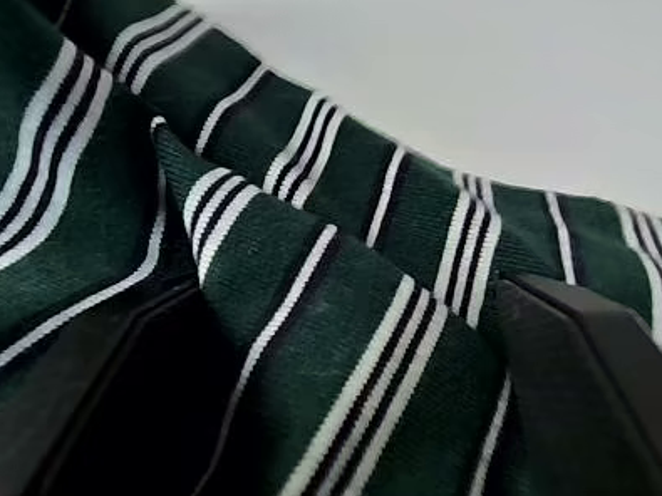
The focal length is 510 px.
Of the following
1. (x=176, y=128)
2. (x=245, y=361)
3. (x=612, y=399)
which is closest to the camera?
(x=612, y=399)

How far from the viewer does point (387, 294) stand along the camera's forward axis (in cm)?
9.0

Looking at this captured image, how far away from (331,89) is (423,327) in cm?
8.0

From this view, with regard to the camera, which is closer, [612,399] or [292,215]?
[612,399]

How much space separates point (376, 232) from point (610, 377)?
6.0cm

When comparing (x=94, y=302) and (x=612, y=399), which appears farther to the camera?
(x=94, y=302)

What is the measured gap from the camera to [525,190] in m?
0.130

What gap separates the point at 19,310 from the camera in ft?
0.285

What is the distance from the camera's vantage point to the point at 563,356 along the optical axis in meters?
0.067

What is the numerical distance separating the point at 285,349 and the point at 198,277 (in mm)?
22

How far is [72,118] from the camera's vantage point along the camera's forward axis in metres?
0.105

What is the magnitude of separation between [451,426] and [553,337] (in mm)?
24

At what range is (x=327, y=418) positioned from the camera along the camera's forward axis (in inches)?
3.18

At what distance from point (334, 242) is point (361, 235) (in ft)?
0.055

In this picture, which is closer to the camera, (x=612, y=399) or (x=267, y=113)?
(x=612, y=399)

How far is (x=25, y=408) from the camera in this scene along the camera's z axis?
2.47 inches

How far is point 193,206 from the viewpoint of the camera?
9.8 centimetres

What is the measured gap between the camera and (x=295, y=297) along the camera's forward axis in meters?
0.088

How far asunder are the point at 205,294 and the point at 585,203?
9.8 cm

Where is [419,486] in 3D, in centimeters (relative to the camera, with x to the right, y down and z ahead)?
(1.4, 3.7, 7.9)

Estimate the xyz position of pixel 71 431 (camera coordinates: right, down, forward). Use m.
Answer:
(-0.029, 0.021, 0.060)

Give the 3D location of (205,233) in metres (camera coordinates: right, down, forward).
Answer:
(-0.023, -0.003, 0.094)

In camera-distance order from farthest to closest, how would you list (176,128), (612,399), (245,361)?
(176,128)
(245,361)
(612,399)
